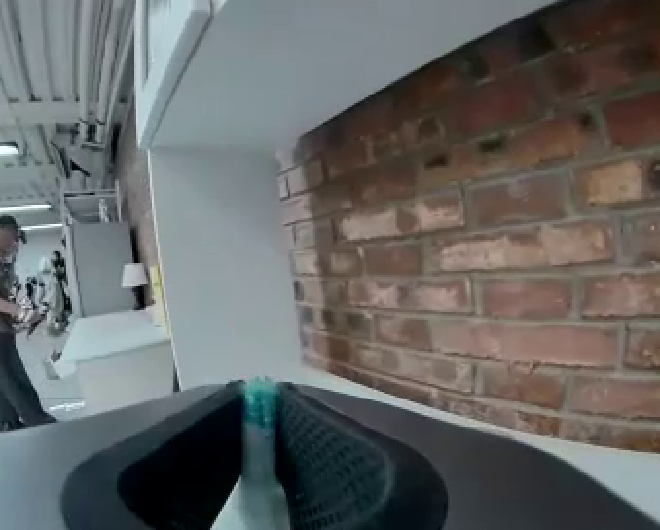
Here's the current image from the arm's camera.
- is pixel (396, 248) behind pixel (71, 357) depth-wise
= Nope.
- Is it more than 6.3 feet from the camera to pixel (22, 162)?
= Yep.
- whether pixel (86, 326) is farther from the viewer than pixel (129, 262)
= Nope.
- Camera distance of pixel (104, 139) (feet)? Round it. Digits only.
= 8
